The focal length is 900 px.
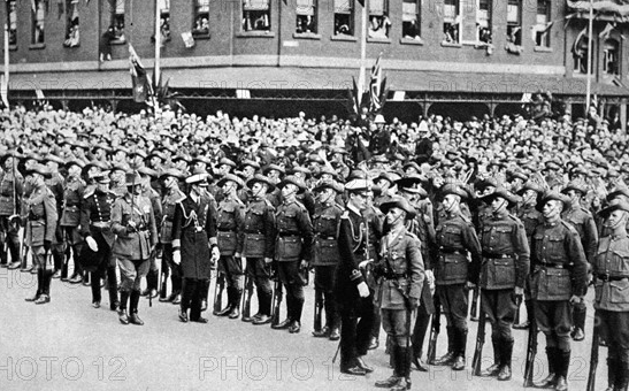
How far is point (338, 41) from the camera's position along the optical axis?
3219cm

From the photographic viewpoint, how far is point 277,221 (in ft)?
39.4

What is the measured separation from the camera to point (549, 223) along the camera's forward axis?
9561 millimetres

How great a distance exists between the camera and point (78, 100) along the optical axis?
3393cm

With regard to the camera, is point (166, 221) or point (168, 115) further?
point (168, 115)

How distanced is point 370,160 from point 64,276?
657 centimetres

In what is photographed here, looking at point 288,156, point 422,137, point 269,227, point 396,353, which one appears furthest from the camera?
point 422,137

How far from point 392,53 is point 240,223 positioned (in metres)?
22.3

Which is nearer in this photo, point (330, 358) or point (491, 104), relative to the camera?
point (330, 358)

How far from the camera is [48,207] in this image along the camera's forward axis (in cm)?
1343

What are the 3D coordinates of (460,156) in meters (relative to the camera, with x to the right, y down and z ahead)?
(2.82, -0.74, 17.44)

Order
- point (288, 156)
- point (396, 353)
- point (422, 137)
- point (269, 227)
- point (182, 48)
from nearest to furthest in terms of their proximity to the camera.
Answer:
point (396, 353)
point (269, 227)
point (288, 156)
point (422, 137)
point (182, 48)

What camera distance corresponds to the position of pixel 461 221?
10074 millimetres

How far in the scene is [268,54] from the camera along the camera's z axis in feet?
101

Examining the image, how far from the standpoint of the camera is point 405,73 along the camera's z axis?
110 ft

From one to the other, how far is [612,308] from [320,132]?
15.9 meters

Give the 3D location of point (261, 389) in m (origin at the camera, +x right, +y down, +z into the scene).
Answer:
(-0.54, 1.99, 9.23)

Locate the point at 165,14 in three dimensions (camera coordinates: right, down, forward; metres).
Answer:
(-5.54, -6.71, 33.43)

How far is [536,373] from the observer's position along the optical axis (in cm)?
1009

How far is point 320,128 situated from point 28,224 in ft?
41.7

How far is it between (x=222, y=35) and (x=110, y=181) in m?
18.1

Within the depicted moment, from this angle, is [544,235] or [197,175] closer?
[544,235]

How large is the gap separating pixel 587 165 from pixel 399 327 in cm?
862
